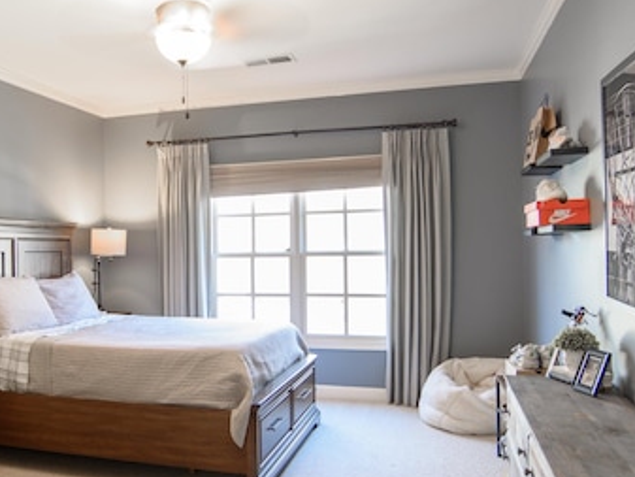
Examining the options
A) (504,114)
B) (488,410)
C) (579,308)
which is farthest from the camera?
(504,114)

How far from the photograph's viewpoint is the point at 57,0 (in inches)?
136

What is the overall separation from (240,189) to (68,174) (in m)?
1.49

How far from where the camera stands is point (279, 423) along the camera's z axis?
386cm

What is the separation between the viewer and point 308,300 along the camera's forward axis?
5.84 m

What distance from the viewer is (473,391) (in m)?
4.81

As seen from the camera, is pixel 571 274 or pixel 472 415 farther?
pixel 472 415

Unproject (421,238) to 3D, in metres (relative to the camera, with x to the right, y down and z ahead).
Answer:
(0.78, 0.00, 5.45)

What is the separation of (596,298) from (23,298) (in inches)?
128

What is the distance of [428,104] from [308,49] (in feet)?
4.52

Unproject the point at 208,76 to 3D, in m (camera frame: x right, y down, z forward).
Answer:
(-0.85, -1.26, 5.14)

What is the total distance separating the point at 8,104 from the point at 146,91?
1.17 m

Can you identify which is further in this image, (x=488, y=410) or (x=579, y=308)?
(x=488, y=410)

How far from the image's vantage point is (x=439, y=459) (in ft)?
13.6

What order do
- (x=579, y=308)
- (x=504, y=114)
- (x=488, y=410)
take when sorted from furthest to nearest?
(x=504, y=114), (x=488, y=410), (x=579, y=308)

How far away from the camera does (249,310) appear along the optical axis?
5931 millimetres

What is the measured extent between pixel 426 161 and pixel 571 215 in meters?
2.20

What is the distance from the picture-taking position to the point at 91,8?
3587 millimetres

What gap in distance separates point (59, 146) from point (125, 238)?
972mm

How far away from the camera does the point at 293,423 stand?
164 inches

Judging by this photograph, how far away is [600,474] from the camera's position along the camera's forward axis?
1.91 m

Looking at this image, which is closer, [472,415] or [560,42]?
[560,42]

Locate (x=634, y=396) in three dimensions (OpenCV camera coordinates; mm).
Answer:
(1136, 581, 2681)
